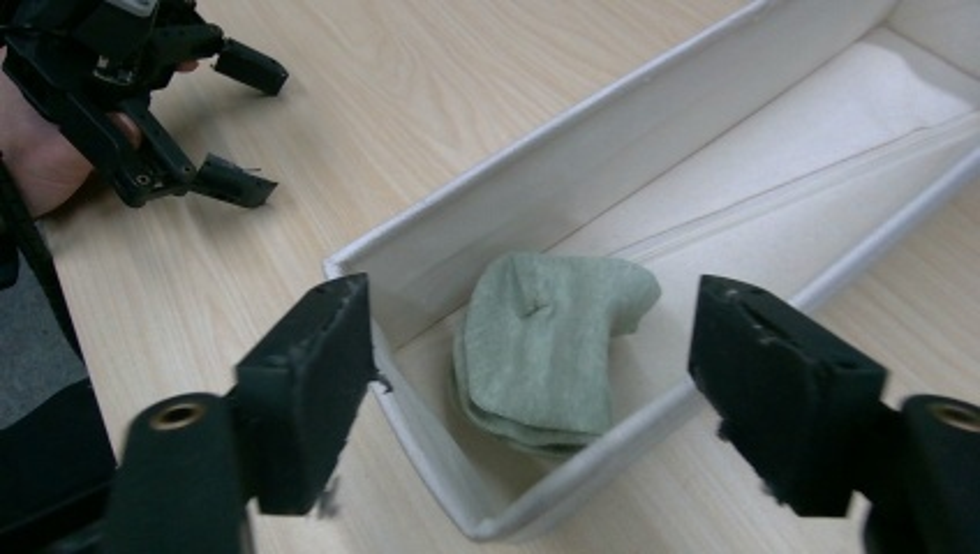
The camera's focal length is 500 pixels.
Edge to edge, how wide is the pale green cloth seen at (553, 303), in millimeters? Approximately 60 mm.
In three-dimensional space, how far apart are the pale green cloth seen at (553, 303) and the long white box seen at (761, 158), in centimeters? It's about 17.3 cm.
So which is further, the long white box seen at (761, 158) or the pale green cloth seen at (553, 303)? I think the long white box.
